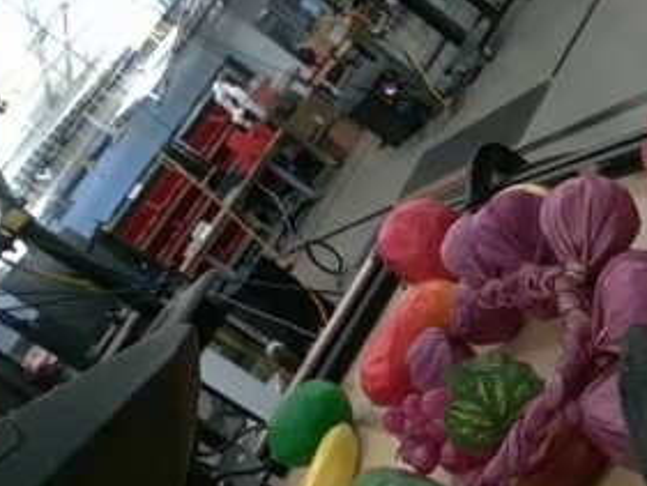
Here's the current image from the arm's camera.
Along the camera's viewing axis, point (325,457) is 0.593 m out.
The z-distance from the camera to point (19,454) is 0.069 m.
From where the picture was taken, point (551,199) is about 0.395 m away.
